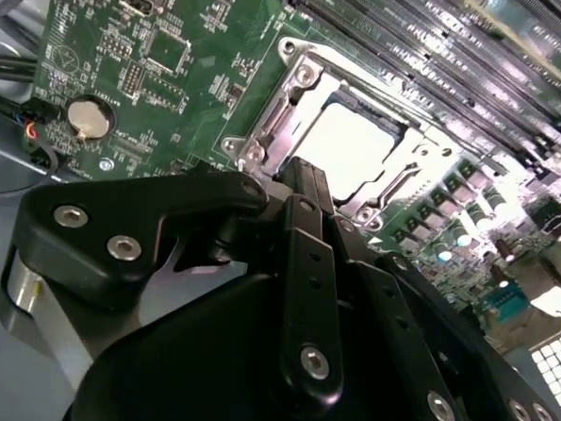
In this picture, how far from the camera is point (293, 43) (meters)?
0.162 meters
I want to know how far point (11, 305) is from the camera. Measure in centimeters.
7.9 centimeters
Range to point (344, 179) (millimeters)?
193 millimeters
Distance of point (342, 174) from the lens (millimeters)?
191 millimeters
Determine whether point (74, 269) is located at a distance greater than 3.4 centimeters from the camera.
yes
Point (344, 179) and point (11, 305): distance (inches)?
5.9 inches
